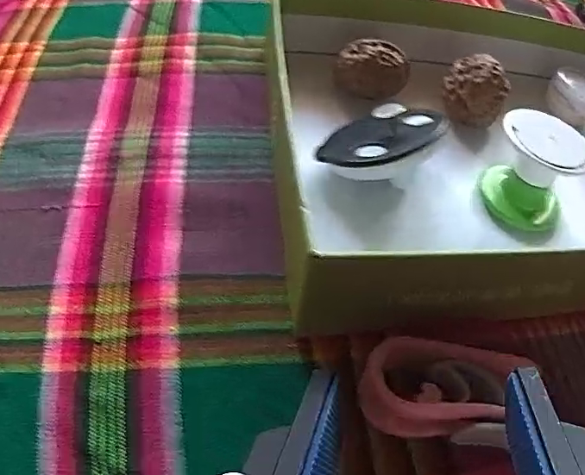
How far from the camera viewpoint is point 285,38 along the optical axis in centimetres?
22.2

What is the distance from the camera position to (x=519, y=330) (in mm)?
151

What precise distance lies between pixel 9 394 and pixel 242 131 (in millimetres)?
121

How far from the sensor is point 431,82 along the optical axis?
22.9 cm

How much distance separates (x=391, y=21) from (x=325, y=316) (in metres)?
0.15

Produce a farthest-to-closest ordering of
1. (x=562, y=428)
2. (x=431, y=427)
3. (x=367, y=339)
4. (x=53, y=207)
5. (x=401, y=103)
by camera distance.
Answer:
(x=401, y=103)
(x=53, y=207)
(x=367, y=339)
(x=431, y=427)
(x=562, y=428)

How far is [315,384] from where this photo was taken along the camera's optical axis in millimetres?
114

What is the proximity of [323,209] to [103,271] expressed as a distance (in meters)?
0.07

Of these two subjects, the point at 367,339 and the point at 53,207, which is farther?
the point at 53,207

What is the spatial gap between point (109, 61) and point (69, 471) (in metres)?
0.17

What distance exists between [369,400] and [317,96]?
5.04 inches

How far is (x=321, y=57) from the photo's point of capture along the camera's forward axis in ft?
0.75

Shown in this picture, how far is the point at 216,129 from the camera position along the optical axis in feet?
0.64

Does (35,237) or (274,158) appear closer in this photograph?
(35,237)

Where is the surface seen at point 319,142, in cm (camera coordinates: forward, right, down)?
(19.3, 0.9, -3.5)

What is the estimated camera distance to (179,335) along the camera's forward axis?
142 mm

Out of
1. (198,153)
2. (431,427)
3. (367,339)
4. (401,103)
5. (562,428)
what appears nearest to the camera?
(562,428)

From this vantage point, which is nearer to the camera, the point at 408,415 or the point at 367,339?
the point at 408,415

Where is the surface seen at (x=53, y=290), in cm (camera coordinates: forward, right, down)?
(14.6, -7.2, 1.5)

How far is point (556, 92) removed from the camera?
0.732 ft

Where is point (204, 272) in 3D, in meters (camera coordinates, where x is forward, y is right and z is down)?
(0.155, -0.026, 0.010)

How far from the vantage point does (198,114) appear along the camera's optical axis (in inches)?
7.87

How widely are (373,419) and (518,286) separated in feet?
0.17
